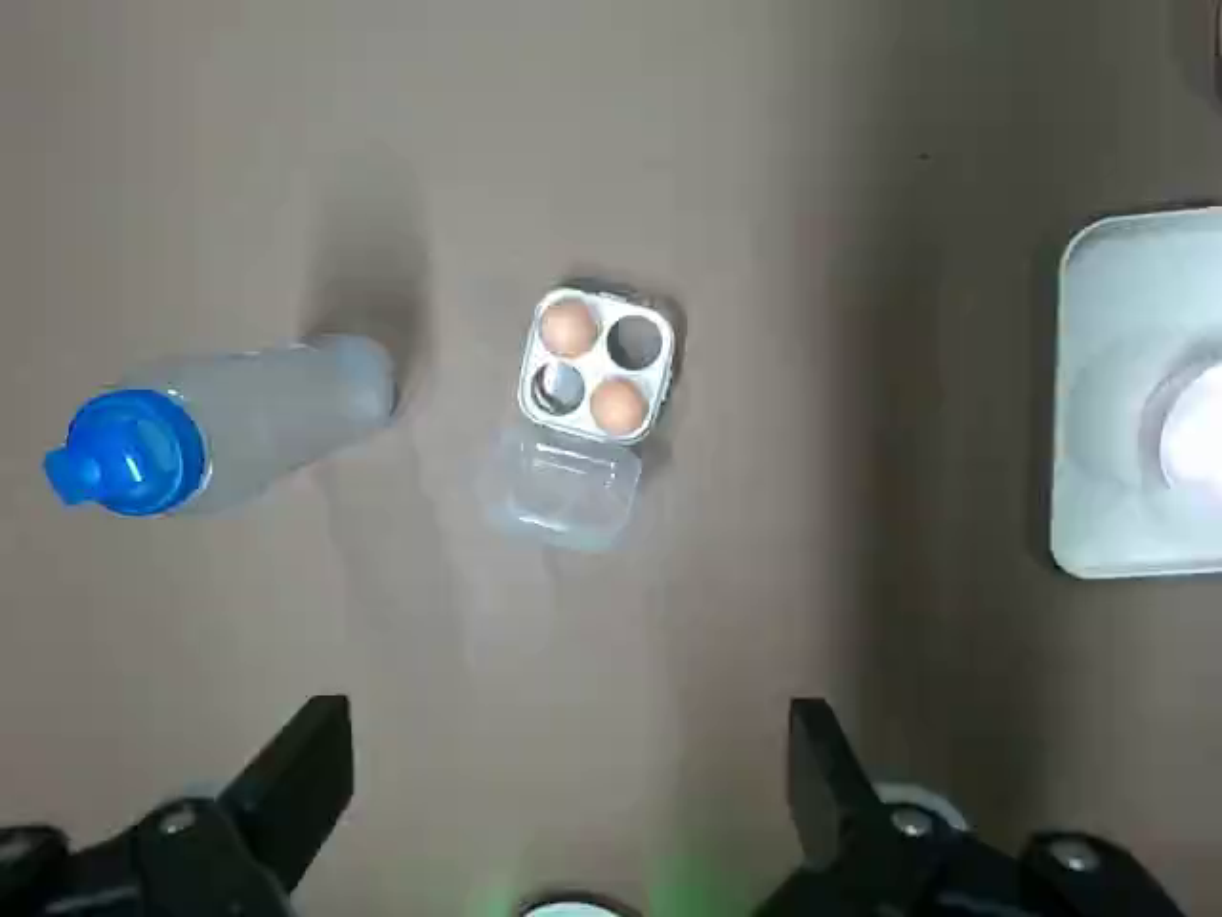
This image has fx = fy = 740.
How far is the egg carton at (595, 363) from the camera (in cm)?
54.6
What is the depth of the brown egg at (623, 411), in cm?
53.6
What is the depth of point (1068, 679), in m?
0.60
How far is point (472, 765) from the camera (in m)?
0.66
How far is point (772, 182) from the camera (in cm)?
53.2
